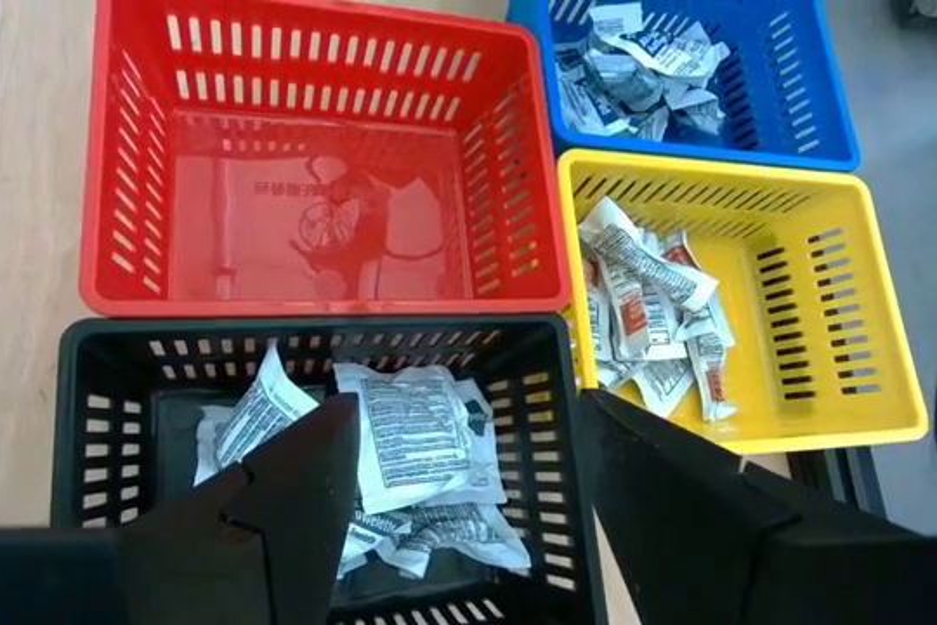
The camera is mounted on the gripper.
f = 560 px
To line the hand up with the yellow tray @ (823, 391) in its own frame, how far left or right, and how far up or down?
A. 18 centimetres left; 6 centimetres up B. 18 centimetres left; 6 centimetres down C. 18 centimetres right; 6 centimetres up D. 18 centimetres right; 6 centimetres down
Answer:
D. 18 centimetres right; 6 centimetres down
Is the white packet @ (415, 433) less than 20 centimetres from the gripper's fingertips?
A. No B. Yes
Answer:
B. Yes
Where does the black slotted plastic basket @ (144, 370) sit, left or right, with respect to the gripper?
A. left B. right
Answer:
A. left
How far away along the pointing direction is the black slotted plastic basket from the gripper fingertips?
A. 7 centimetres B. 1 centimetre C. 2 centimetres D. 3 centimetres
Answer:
A. 7 centimetres
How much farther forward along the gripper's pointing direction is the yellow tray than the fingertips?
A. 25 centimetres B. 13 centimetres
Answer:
B. 13 centimetres
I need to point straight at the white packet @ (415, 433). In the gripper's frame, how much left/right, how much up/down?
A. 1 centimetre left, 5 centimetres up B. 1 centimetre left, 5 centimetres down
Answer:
B. 1 centimetre left, 5 centimetres down
